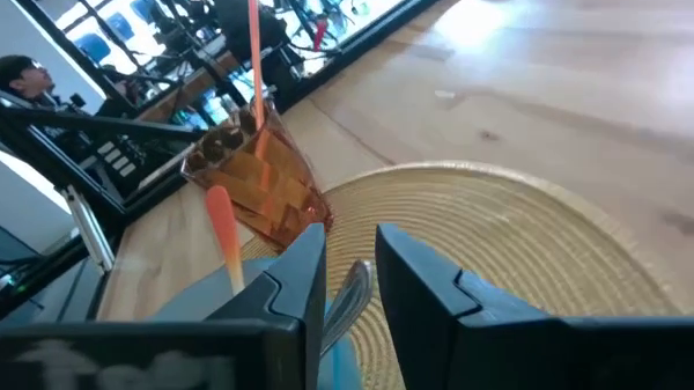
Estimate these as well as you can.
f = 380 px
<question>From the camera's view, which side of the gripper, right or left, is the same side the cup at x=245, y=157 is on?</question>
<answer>Left.</answer>
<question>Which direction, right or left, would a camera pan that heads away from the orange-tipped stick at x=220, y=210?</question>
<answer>Right.</answer>
